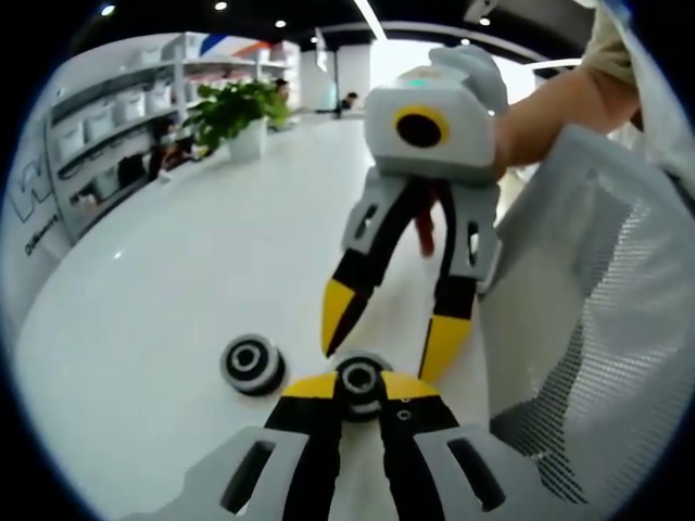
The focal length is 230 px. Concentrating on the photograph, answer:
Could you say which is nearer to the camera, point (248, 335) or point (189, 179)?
point (248, 335)

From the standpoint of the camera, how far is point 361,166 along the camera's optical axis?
19.18 inches

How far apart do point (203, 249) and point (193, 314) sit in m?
0.117

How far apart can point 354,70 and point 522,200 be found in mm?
5595

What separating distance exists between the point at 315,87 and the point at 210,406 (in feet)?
18.412

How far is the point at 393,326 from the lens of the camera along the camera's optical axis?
6.79 inches

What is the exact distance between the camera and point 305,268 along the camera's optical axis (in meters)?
0.225

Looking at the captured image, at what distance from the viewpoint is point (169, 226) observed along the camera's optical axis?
328mm

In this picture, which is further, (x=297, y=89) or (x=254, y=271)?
(x=297, y=89)

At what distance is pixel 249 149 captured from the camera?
2.098 ft

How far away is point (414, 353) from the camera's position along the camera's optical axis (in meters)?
0.153

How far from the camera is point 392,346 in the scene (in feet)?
0.519

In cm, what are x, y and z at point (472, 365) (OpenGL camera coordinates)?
(8.6, -7.2, -14.1)

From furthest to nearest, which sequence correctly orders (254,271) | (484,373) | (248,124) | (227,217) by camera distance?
(248,124) → (227,217) → (254,271) → (484,373)

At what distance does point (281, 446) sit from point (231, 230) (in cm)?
30.3

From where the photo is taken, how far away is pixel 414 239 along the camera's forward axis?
261mm

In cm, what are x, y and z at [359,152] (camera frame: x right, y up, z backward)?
(1.4, 32.5, -60.1)
